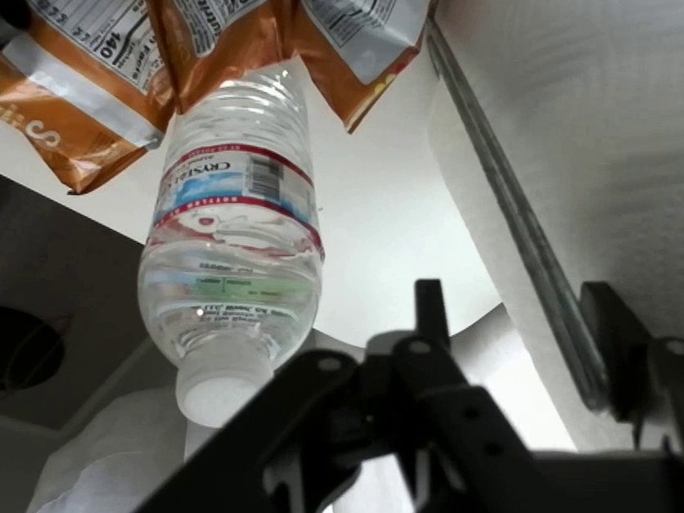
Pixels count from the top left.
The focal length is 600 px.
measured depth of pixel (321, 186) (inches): 14.5
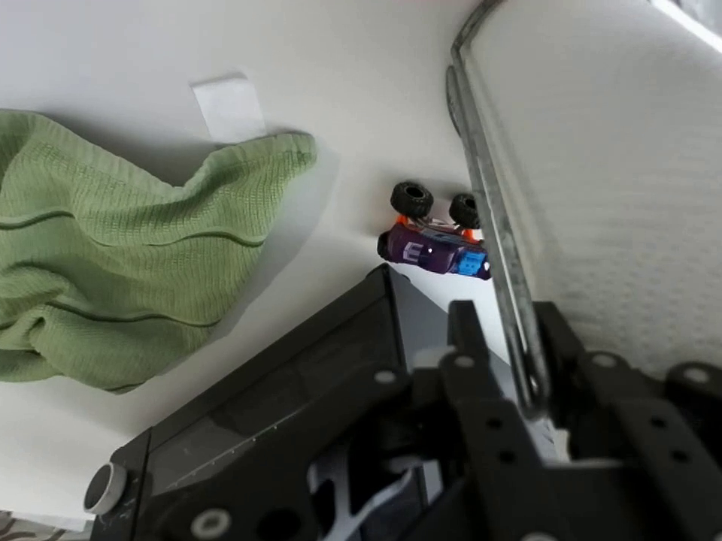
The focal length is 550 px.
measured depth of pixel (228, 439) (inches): 17.0
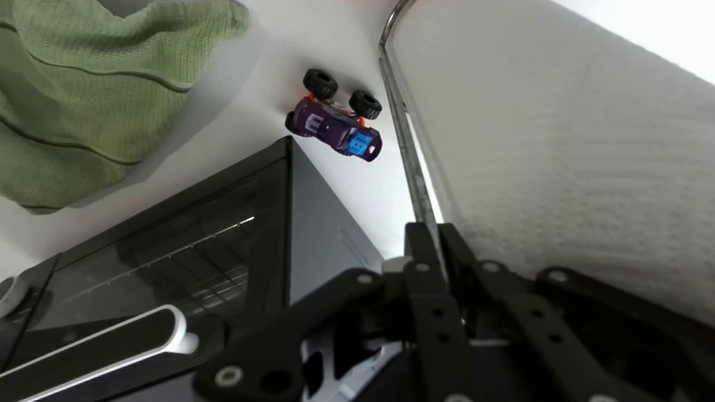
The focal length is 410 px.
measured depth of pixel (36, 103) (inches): 13.0
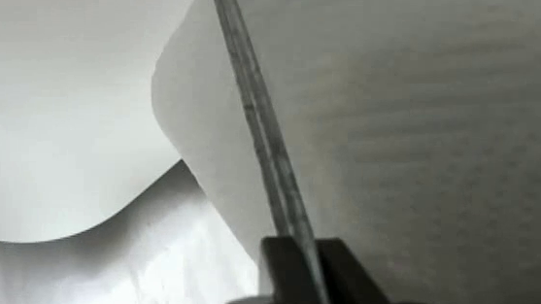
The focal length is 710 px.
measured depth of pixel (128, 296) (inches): 19.5
